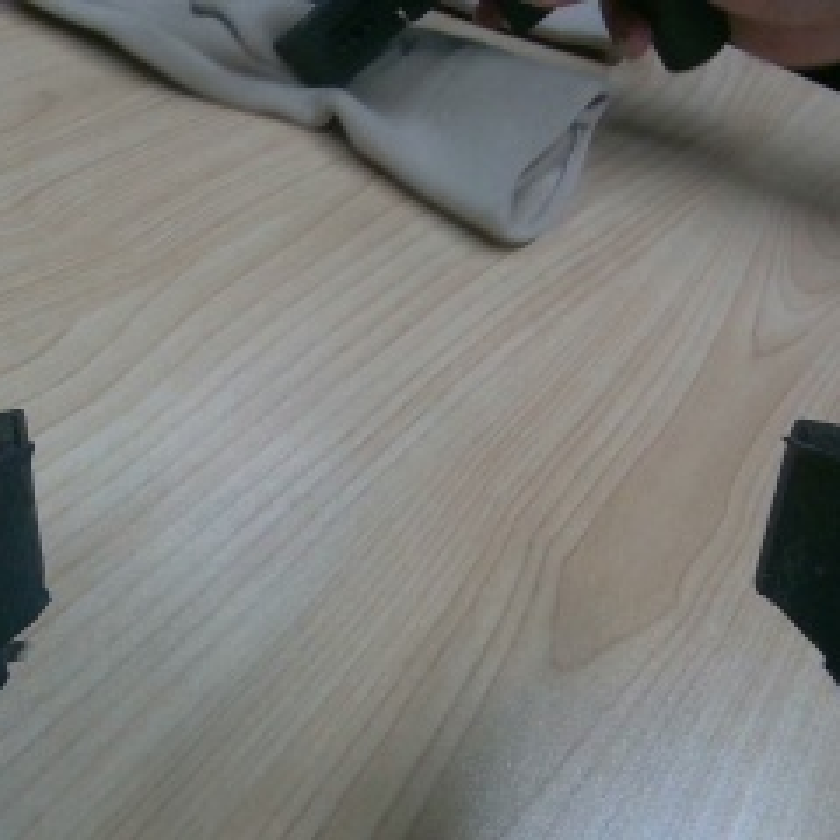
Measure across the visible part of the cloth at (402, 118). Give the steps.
Physical span ≈ 17.3 cm
Opposite edges: (109, 40), (579, 166)
Span in pixels = √((579 − 109)² + (166 − 40)²) = 487 px
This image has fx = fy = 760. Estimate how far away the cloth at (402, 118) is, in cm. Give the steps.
Depth = focal length × physical span ÷ span in pixels = 760 × 17.3 ÷ 487 = 27.0 cm
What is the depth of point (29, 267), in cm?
19.3
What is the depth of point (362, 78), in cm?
26.6
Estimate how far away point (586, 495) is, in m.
0.173
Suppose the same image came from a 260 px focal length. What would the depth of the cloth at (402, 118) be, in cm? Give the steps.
Depth = focal length × physical span ÷ span in pixels = 260 × 17.3 ÷ 487 = 9.2 cm
